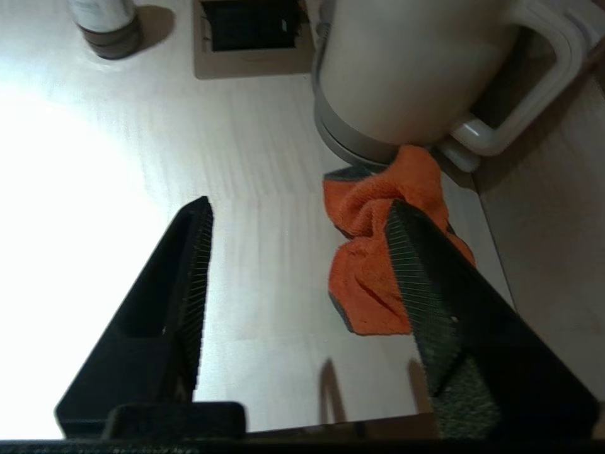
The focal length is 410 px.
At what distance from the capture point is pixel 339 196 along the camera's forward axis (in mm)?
372

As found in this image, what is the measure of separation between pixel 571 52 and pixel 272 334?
0.28 m

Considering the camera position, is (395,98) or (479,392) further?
(395,98)

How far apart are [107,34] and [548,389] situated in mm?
474

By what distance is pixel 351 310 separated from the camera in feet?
1.10

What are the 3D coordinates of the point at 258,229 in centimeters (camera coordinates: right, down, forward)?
(-4.2, 0.3, 37.5)

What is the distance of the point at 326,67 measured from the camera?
0.37m

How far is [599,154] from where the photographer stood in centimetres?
27.2

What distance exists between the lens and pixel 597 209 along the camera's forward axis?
0.28 metres

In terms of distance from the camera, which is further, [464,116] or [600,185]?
[464,116]

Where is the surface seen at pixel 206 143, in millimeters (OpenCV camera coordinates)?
(-98, -85, 407)

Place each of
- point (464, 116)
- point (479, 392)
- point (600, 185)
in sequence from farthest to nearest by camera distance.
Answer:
point (464, 116), point (600, 185), point (479, 392)

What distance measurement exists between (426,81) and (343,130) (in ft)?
0.31

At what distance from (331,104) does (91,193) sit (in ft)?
0.79

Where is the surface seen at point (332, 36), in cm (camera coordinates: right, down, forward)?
(2.5, -16.1, 34.7)

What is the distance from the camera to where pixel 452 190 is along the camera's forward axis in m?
0.41

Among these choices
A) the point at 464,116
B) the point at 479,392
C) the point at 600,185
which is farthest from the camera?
the point at 464,116

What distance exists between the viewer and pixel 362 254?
328 millimetres

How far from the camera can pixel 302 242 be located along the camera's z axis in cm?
37.4

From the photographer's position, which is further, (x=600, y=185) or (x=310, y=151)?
(x=310, y=151)

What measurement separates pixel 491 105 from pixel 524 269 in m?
0.14

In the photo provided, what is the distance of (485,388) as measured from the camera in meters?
0.07

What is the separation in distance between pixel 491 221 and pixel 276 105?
242 mm
